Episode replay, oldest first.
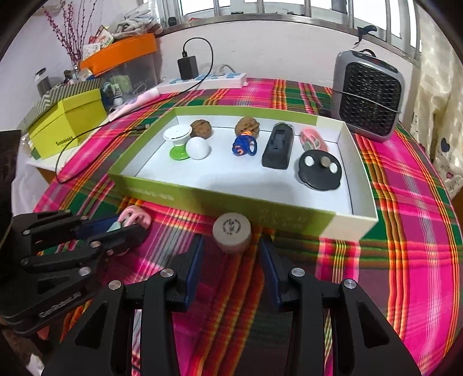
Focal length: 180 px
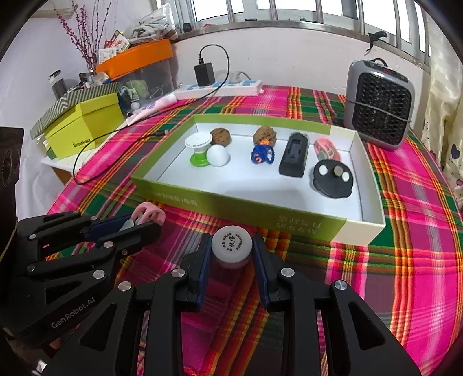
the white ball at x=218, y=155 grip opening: 2.6 cm.
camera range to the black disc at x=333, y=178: 15.3 cm.
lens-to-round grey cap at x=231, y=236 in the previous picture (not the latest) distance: 11.6 cm.
